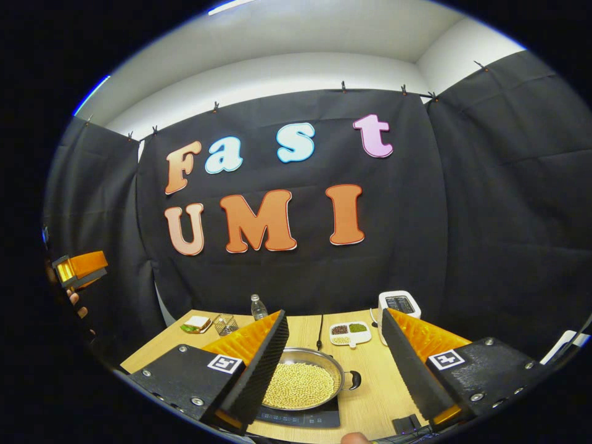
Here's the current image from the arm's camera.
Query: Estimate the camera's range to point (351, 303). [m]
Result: I'd say 0.874 m.
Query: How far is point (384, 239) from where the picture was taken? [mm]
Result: Somewhere near 847 mm.
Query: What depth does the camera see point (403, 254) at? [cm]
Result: 83.1 cm.
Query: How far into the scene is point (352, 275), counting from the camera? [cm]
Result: Point (352, 275) sits about 87.2 cm away.
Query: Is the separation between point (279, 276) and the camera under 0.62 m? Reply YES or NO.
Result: NO.
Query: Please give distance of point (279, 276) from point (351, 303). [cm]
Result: About 38.2 cm.
